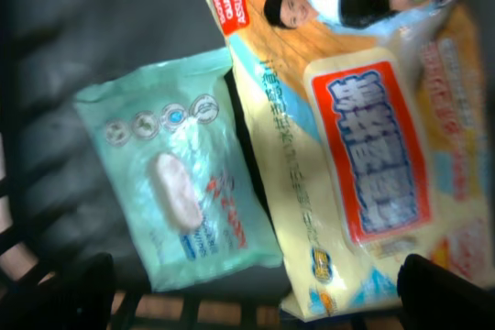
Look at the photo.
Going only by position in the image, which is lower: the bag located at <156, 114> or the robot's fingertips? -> the robot's fingertips
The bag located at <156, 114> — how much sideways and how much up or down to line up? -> left by 47 mm and up by 31 mm
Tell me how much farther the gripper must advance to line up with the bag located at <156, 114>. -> approximately 69 mm
